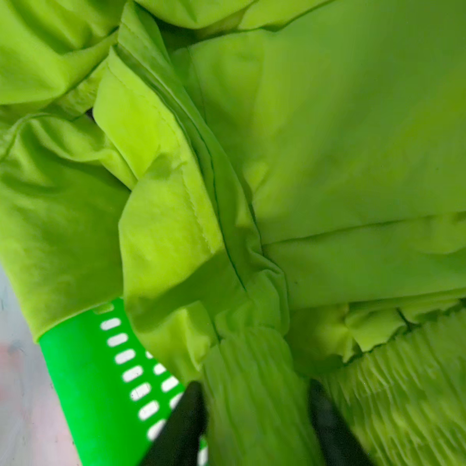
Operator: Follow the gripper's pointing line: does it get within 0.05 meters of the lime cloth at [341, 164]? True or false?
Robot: False.
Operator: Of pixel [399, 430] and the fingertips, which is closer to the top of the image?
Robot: The fingertips.
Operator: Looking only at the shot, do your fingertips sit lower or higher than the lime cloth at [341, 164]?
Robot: Lower.
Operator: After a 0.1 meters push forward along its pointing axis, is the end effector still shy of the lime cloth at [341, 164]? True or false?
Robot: False.
